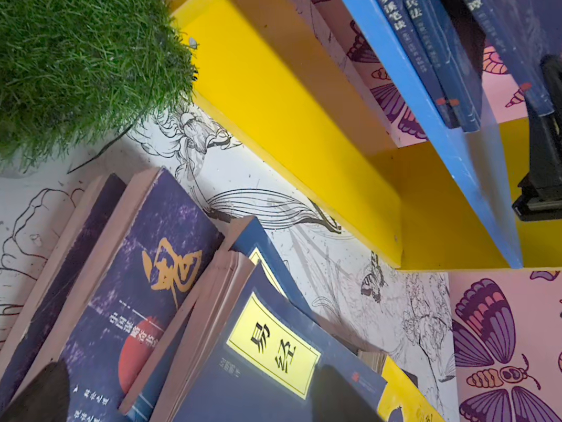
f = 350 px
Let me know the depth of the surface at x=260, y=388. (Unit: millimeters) 224 mm
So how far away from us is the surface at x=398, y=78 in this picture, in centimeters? 25.0 cm
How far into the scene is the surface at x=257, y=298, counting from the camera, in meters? 0.219 m
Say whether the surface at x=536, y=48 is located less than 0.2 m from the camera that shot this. no
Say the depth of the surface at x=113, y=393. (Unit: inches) 6.5 in
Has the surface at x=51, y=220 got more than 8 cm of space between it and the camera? yes
